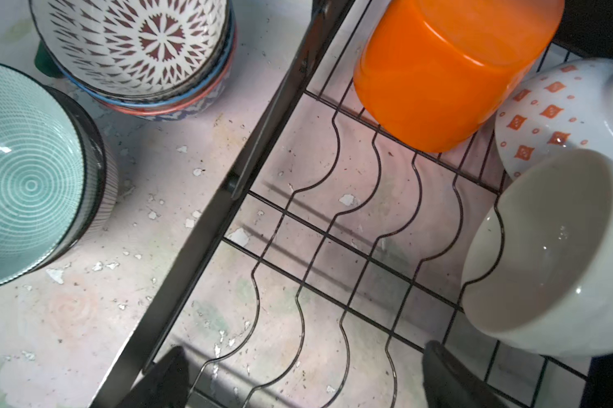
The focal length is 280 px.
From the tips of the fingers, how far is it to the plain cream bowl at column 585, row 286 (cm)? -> 12.5
